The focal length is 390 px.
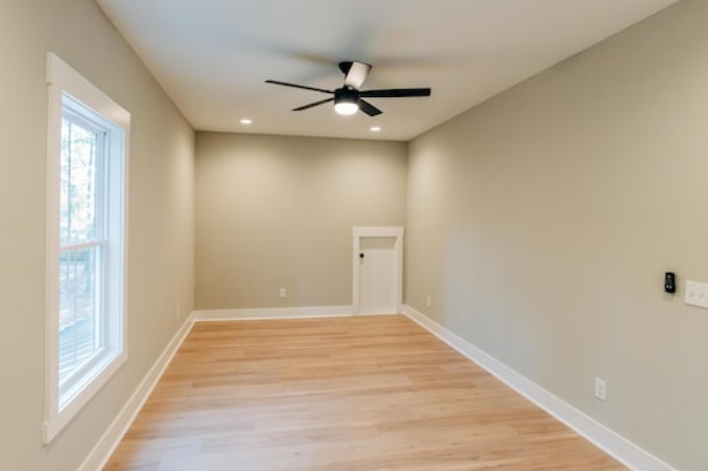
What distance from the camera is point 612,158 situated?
8.29 ft

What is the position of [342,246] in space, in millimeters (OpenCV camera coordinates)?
(-180, 150, 5657)

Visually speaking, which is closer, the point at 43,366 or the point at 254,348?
the point at 43,366

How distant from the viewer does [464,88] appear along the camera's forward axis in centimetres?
346

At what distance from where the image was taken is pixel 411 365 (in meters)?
3.93

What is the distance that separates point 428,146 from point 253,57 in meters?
2.96

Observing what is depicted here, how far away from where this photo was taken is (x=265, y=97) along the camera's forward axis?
12.0ft

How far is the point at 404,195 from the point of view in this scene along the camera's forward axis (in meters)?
5.84

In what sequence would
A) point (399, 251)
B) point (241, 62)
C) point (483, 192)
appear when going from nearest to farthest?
1. point (241, 62)
2. point (483, 192)
3. point (399, 251)

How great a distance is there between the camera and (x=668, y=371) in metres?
2.24

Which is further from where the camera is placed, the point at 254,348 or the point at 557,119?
the point at 254,348

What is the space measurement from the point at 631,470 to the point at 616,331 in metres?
0.78

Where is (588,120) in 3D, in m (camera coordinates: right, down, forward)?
(1.59, -0.79, 2.70)

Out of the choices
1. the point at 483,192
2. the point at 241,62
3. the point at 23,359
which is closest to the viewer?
the point at 23,359

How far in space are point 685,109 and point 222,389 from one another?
12.0 feet

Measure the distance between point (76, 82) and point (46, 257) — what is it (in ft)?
2.78

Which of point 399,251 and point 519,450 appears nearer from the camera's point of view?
point 519,450

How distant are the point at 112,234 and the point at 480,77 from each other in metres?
3.01

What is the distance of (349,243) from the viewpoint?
18.6 ft

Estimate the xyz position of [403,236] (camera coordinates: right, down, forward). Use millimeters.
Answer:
(726, 11, 5850)

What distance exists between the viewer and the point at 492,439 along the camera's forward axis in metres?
2.67

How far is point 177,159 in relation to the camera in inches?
160

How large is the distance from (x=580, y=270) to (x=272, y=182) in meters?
3.87
